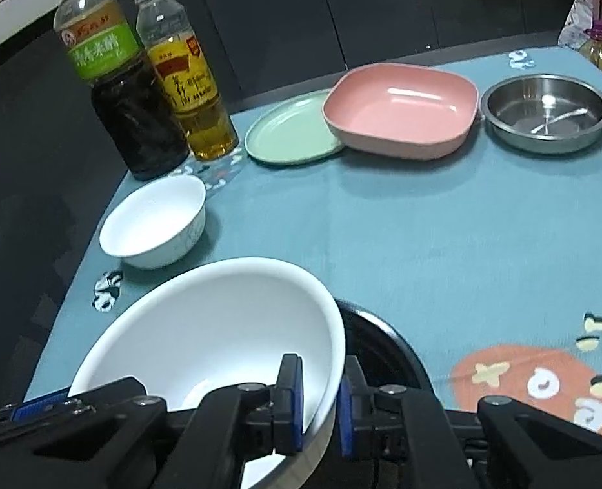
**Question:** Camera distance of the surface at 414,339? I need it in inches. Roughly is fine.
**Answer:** 10 inches.

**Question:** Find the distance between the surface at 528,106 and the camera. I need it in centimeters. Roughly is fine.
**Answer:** 40 centimeters.

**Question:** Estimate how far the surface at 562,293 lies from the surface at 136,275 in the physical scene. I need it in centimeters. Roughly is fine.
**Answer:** 32 centimeters.

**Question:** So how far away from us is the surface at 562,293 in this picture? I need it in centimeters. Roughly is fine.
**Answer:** 25 centimeters.

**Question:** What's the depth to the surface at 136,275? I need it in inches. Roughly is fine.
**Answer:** 15 inches.

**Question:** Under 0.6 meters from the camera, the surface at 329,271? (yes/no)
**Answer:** Yes.

